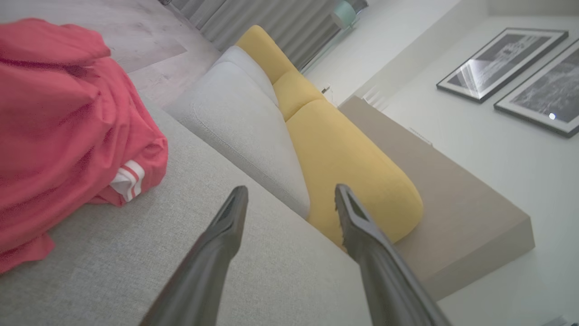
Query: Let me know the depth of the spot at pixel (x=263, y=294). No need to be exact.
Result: ~28 cm
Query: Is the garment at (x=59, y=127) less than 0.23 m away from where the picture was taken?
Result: yes
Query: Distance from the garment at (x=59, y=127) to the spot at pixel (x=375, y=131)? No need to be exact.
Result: ~151 cm
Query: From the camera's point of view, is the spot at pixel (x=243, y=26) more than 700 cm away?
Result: no
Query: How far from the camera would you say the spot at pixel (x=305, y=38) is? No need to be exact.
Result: ~336 cm
